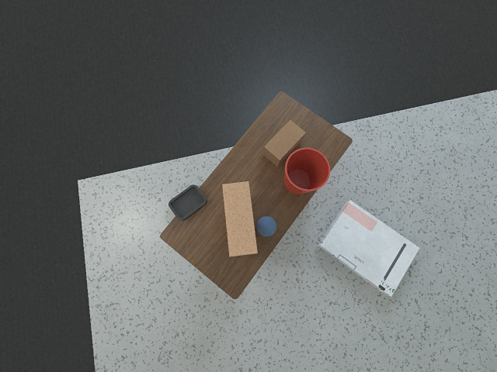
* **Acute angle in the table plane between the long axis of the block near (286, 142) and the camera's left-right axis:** 47°
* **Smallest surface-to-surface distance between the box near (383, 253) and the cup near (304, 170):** 3.0 inches
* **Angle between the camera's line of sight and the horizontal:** 77°
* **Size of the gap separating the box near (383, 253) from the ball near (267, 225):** 3.6 inches
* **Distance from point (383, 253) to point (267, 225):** 9.1 inches
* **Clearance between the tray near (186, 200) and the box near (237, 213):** 1.8 inches
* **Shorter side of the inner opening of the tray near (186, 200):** 1.6 inches
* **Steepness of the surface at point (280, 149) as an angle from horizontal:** 0°
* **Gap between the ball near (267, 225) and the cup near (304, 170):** 2.7 inches
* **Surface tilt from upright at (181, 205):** 90°
